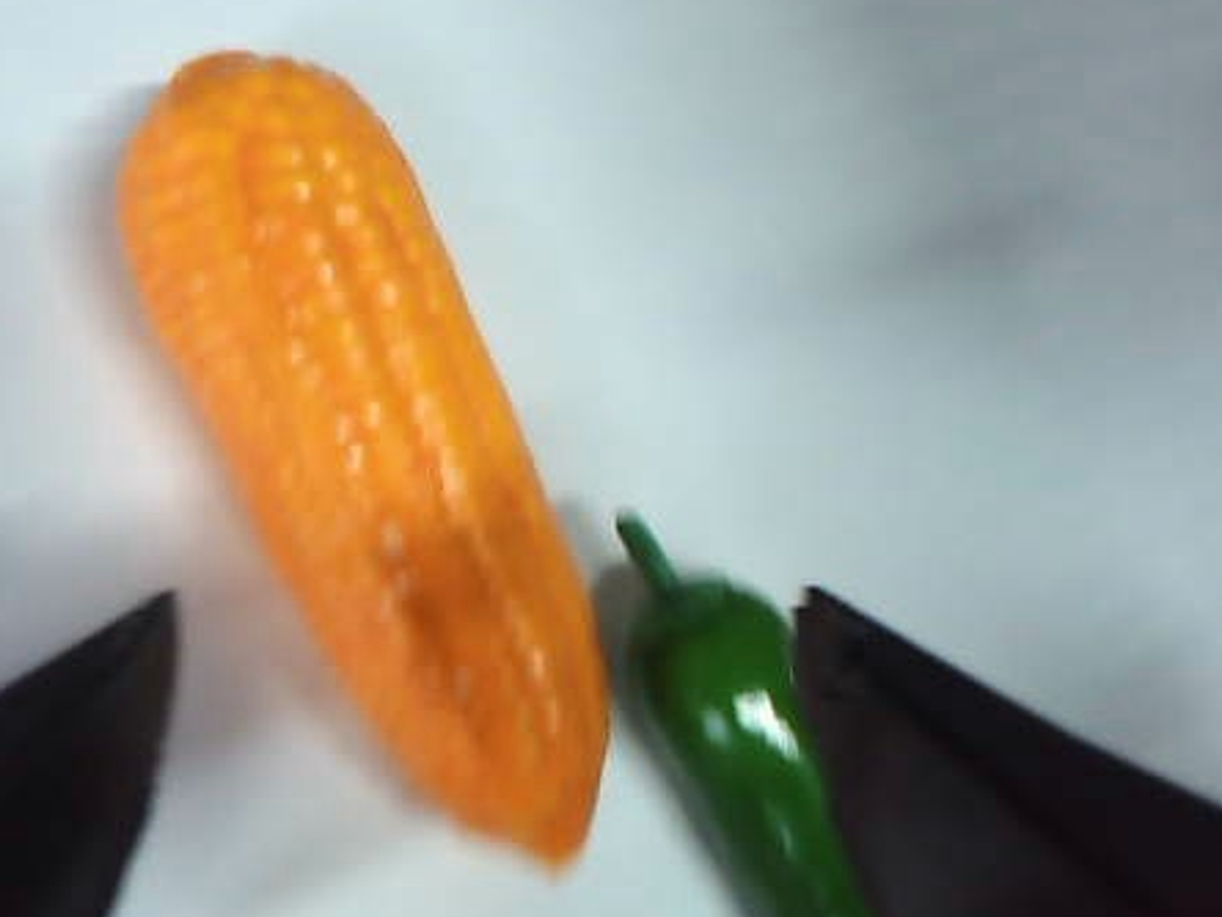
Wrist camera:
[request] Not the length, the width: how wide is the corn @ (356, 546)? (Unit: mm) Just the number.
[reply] 46
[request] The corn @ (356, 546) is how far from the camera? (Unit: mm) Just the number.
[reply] 189
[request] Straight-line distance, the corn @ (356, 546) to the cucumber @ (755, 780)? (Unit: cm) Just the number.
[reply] 7.9
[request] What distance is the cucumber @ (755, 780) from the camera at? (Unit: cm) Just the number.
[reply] 20.8
